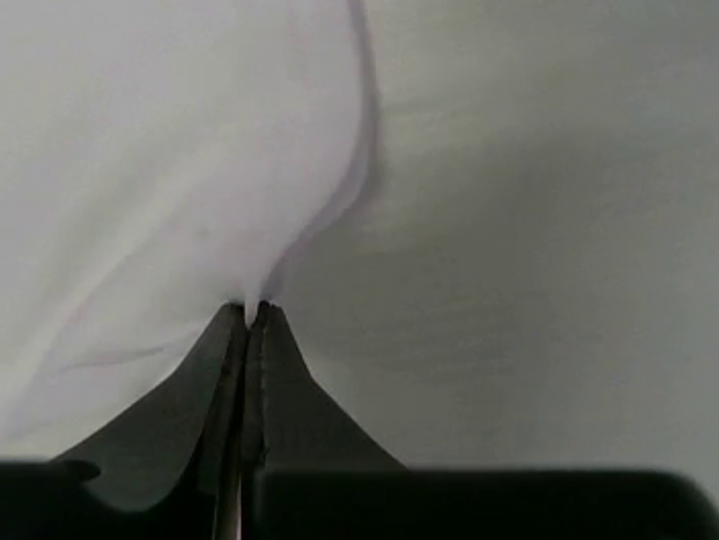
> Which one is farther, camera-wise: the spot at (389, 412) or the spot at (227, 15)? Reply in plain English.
The spot at (389, 412), I'd say.
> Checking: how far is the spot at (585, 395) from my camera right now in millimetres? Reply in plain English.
I'd estimate 174 millimeters.
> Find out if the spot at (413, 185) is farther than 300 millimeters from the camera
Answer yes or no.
no
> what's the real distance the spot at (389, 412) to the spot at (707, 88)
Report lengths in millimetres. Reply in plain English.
That's roughly 91 millimeters.
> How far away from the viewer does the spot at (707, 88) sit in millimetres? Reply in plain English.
Depth: 145 millimeters.
